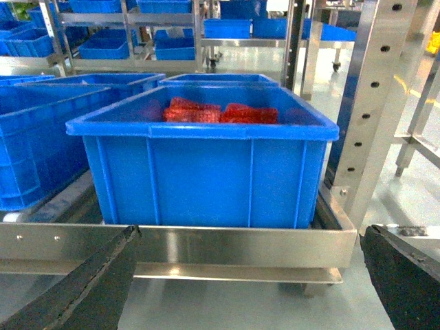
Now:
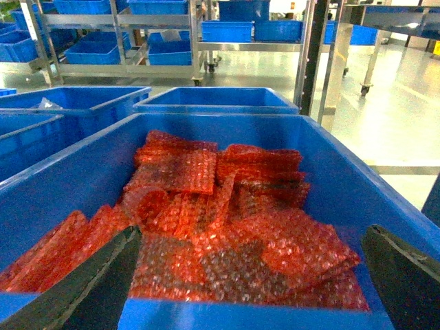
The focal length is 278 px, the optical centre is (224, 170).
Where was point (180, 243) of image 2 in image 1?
hidden
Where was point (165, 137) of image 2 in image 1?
[183, 101]
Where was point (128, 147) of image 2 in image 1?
[159, 106]
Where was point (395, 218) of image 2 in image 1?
[309, 116]
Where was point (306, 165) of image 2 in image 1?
[281, 118]
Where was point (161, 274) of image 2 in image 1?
hidden
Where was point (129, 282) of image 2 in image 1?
on the gripper
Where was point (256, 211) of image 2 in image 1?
hidden
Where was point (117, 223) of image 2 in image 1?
hidden
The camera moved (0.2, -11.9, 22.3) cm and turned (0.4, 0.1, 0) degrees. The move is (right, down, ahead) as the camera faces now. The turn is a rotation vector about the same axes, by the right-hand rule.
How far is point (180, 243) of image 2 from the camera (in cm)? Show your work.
Same point in image 1: hidden, so can't triangulate
Estimated depth ~ 29.1 cm
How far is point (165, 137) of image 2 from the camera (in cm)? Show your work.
Same point in image 1: (183, 101)
Lens distortion: small
Corrected for the turn = (183, 101) rotated by (-0.4, -0.1, 0) degrees = (183, 103)
Disparity in y = 103 - 137 = -34 px
Pixels from centre = 103 - 170 = -67 px
Depth = (focal length * move down - pixels from centre * move ahead) / disparity = (278 * (-11.9) - (-67) * 22.3) / (-34) = (-3308.2 - (-1494.1)) / (-34) = -1814.1 / (-34) = 53.4 cm
